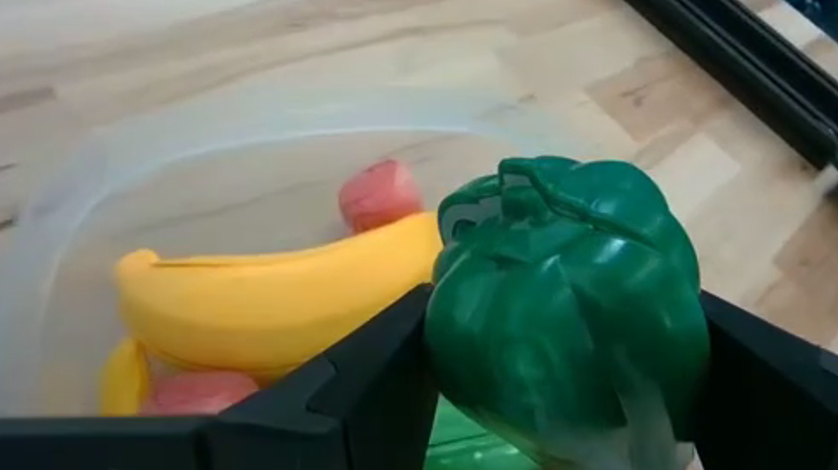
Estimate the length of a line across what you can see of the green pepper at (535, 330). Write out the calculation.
Real size ~ 4.2 cm
Opposite edges: (426, 321), (707, 345)
Size in pixels = sqrt((707 - 426)**2 + (345 - 321)**2) = 282 px
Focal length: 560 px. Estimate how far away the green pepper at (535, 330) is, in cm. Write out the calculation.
Distance from the camera = focal length * real size / size in pixels = 560 * 4.2 / 282 = 8.3 cm
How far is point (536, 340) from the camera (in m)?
0.078
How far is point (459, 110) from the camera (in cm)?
26.4
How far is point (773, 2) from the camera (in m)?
0.491
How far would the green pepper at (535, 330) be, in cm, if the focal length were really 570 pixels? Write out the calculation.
Distance from the camera = focal length * real size / size in pixels = 570 * 4.2 / 282 = 8.5 cm
